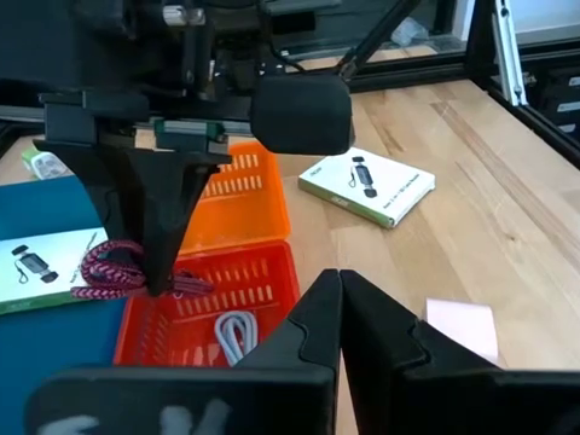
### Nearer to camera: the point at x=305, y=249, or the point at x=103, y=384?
The point at x=103, y=384 sits closer.

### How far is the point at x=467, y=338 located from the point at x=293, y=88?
About 19.3cm apart.

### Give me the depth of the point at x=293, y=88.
I'd say 14.7cm.

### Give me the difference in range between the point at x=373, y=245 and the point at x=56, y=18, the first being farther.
23.7cm.

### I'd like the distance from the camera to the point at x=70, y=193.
Its depth is about 37.3cm.

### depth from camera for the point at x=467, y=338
That's 24.4cm.

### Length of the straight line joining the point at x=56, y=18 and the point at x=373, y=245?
Somewhere around 28.9cm.

